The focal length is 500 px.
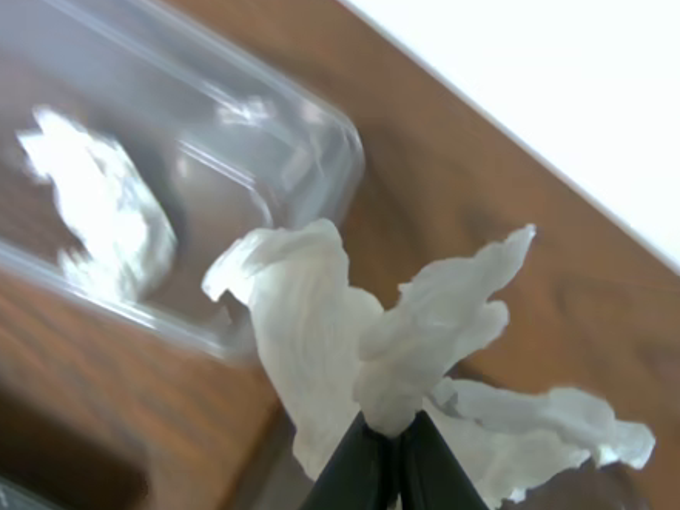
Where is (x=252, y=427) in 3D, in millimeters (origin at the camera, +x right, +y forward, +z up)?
(-49, 290, -98)

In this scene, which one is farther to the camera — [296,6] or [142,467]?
[296,6]

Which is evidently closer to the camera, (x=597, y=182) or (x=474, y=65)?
(x=474, y=65)

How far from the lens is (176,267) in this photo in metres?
0.30

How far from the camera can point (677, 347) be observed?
42.6cm

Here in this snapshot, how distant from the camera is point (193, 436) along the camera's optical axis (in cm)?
27.8

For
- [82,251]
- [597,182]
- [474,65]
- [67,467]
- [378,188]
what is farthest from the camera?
[597,182]

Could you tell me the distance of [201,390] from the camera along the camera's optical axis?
286 mm

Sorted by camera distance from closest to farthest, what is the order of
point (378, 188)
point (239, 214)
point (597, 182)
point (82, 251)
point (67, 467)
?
1. point (67, 467)
2. point (82, 251)
3. point (239, 214)
4. point (378, 188)
5. point (597, 182)

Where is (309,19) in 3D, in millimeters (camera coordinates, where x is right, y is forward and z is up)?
(-23, 385, 180)

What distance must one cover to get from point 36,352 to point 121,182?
10.1 cm

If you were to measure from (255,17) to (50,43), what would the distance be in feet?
0.43

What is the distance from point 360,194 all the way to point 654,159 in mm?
242

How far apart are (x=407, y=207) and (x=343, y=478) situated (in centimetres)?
31.2

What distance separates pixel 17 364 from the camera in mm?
262

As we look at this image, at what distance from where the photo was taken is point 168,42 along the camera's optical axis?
338 mm

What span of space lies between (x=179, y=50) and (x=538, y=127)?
0.28 m

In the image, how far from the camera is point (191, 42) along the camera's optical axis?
1.132ft

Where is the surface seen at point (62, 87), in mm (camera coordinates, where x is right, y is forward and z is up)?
(-161, 307, 98)

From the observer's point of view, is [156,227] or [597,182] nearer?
[156,227]

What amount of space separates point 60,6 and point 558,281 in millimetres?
397

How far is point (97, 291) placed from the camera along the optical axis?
28.2 cm

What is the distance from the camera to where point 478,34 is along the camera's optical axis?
375 mm
